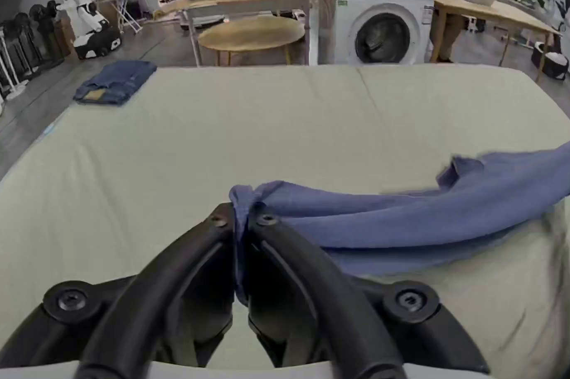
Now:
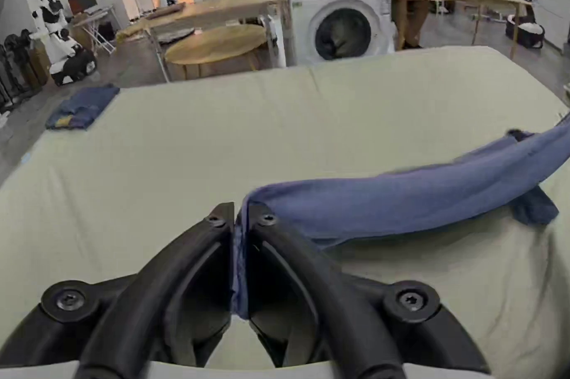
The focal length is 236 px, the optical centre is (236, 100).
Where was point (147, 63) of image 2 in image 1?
[173, 45]
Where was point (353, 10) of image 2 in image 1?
[396, 15]
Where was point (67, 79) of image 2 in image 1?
[90, 53]
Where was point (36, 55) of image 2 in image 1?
[60, 27]
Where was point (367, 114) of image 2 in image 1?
[415, 122]
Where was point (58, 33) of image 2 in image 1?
[86, 7]
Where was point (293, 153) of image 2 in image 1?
[348, 152]
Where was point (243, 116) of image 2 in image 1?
[294, 109]
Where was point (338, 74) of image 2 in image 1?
[384, 77]
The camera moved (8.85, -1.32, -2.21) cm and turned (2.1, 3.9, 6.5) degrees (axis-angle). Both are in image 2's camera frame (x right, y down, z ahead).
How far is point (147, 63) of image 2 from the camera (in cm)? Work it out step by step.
Same point in image 1: (173, 45)
Lens distortion: small
Without the rotation = (173, 45) rotated by (-2.1, -3.9, -6.5) degrees = (151, 61)
Shift in x = 151 - 147 = 4 px, too small to triangulate
Depth: about 292.2 cm
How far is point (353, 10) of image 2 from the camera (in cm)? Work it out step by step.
Same point in image 1: (396, 15)
Lens distortion: too large to triangulate
Depth: about 110.3 cm
